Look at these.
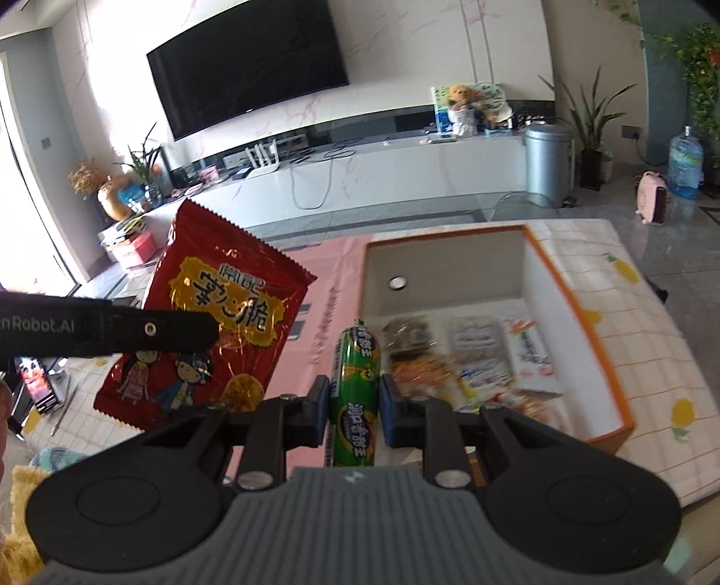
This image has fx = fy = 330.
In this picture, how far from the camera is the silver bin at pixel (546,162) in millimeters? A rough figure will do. Approximately 1376 mm.
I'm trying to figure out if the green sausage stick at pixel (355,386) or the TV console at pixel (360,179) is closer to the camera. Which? Closer: the green sausage stick
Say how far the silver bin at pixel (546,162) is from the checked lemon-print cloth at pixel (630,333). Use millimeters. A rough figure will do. Estimated: 1386 mm.
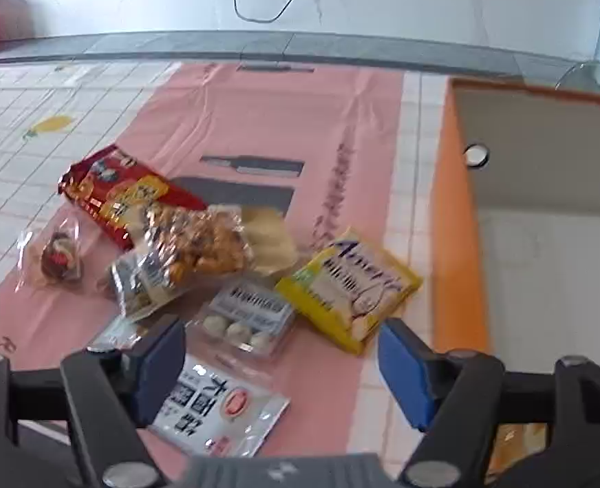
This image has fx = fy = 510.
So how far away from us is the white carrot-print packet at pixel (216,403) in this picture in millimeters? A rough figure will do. It's roughly 305 mm from the lens.
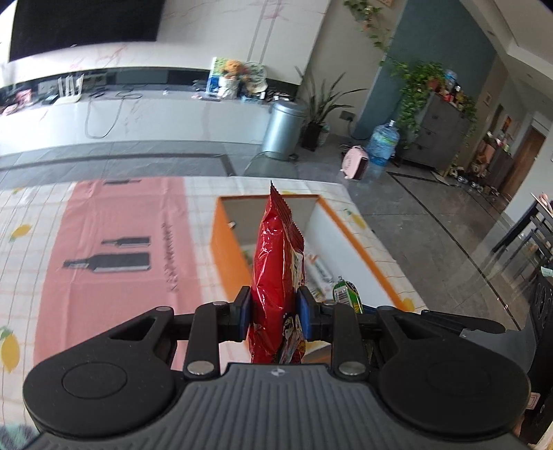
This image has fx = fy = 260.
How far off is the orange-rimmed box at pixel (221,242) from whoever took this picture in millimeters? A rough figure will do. Estimated at 415 mm.
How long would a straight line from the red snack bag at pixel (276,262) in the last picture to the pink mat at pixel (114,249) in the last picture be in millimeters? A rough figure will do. Roughly 416 mm in a straight line.
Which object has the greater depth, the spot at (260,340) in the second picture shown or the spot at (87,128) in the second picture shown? The farther one is the spot at (87,128) in the second picture shown.
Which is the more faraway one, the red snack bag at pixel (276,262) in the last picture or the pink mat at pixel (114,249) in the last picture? The pink mat is farther.
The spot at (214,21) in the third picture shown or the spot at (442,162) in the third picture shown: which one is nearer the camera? Looks like the spot at (214,21) in the third picture shown.
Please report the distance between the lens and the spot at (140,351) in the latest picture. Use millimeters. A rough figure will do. It's 61 mm away.
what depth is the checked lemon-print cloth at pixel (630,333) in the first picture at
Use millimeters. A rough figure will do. Its depth is about 350 mm.
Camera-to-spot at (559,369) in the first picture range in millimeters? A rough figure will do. About 331 mm.
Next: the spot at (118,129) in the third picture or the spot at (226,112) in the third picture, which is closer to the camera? The spot at (118,129) in the third picture is nearer.
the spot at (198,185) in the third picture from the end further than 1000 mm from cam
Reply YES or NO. YES
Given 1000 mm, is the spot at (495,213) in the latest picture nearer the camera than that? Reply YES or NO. NO
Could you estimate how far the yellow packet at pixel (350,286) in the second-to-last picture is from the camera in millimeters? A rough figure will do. 350 mm from the camera.
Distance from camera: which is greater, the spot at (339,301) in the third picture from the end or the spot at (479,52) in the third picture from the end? The spot at (479,52) in the third picture from the end is further away.
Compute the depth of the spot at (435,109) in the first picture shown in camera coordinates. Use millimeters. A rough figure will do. About 1730 mm from the camera.
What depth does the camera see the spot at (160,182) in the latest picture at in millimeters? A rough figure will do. It's 594 mm away.
